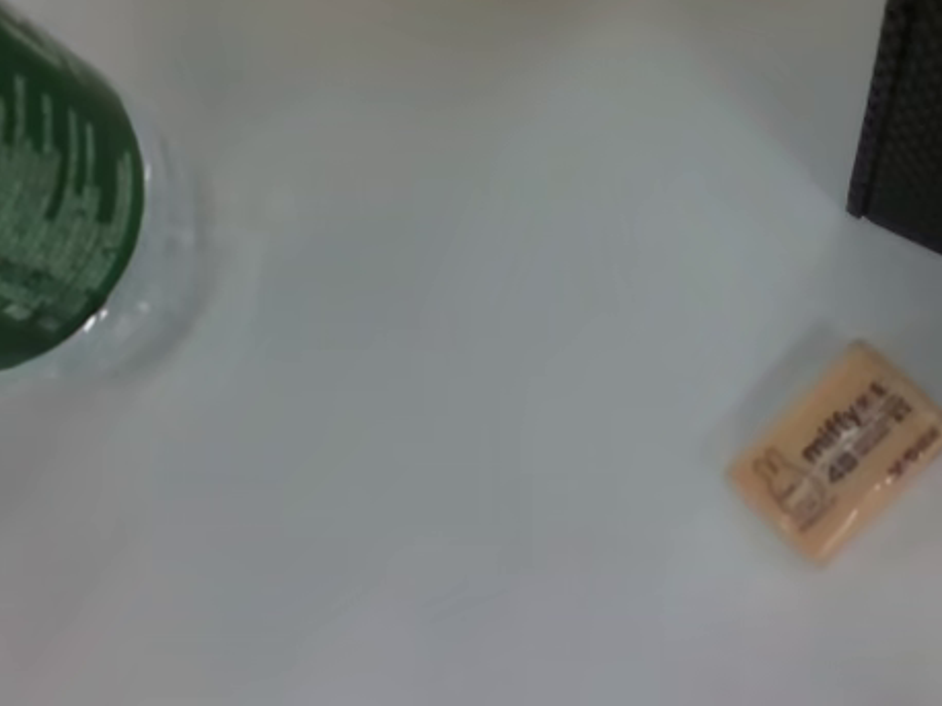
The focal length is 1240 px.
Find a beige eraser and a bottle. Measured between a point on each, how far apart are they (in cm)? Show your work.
Beige eraser: pixel (846, 449), depth ≈ 20.3 cm
Bottle: pixel (42, 208), depth ≈ 18.5 cm
Difference across the image ≈ 12.8 cm
Depth difference = 20.3 - 18.5 = 1.8 cm
Distance = √(difference across the image² + depth difference²) = √(12.8² + 1.8²) = 12.9 cm
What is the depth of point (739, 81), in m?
0.227
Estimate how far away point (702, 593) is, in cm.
21.5
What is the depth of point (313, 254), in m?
0.236
